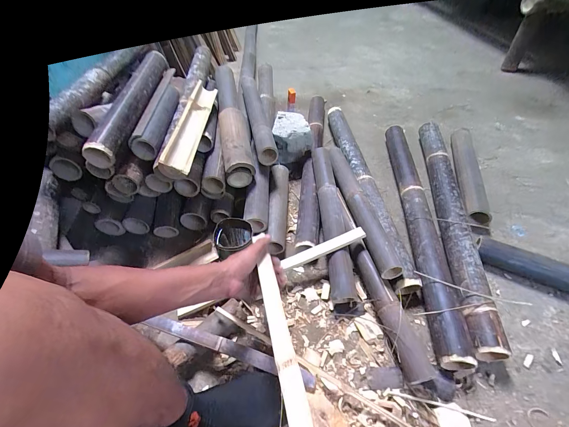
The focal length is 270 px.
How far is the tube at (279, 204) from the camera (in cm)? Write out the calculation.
Edges: (280, 164), (276, 255)
Real size ≈ 27.9 cm
Apparent size = √((280 - 276)² + (255 - 164)²) = 91 px
Depth = focal length × real size / apparent size = 270 × 27.9 / 91 = 82.8 cm
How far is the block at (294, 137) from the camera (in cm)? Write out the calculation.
Edges: (285, 111), (285, 164)
Real size ≈ 19.0 cm
Apparent size = 164 - 111 = 53 px
Depth = focal length × real size / apparent size = 270 × 19.0 / 53 = 96.8 cm
